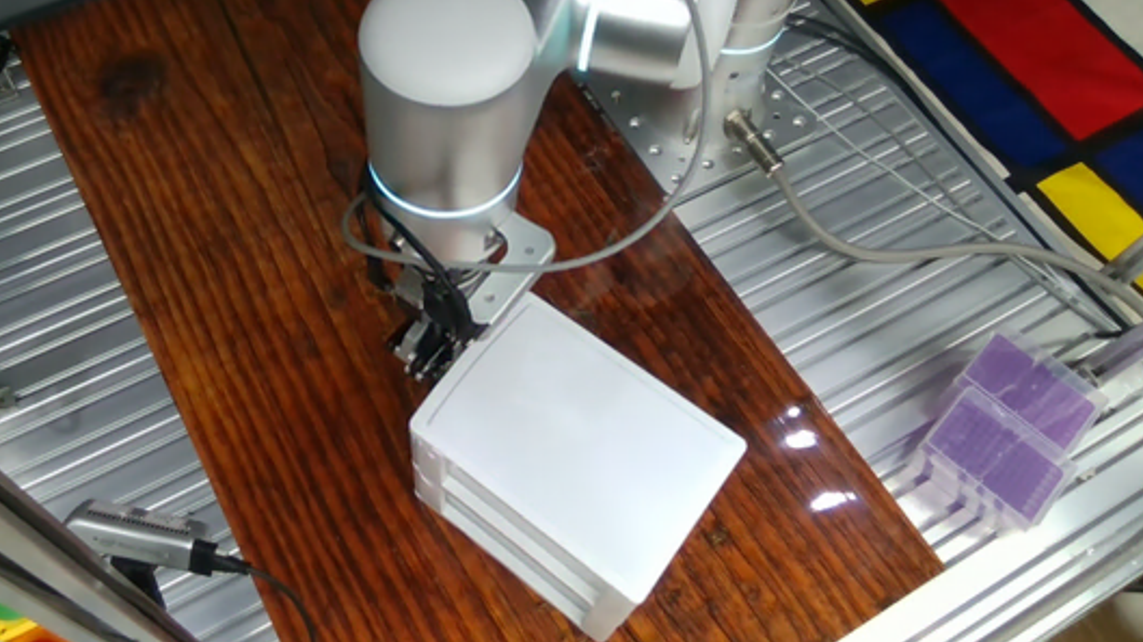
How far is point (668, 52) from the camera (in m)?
0.600
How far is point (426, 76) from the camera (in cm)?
50.0
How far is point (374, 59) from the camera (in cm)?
51.7
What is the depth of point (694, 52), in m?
0.596
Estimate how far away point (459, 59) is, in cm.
48.9
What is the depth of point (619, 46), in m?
0.605
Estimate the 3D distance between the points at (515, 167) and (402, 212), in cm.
8.1
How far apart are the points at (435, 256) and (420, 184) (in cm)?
8.3
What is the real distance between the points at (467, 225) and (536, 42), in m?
0.155
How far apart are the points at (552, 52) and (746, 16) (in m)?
0.548
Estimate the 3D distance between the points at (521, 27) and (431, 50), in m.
0.047
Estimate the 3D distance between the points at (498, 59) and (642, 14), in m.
0.137
